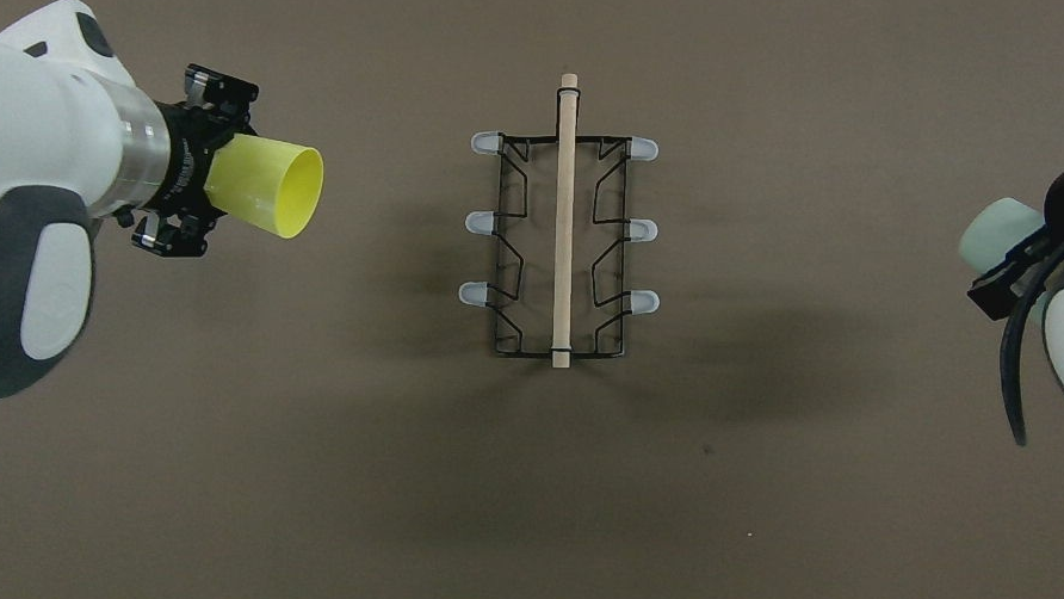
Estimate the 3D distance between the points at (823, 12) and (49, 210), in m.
0.761
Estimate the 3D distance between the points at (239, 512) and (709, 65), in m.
0.672
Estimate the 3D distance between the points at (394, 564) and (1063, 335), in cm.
66.2
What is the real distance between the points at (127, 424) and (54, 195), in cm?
50.8
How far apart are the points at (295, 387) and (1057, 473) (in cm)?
78.6
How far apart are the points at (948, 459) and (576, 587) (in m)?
0.402
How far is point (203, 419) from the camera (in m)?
0.836
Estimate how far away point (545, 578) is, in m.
0.818
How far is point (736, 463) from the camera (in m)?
0.835
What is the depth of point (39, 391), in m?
0.838
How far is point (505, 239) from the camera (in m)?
0.848
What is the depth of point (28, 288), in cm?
39.5
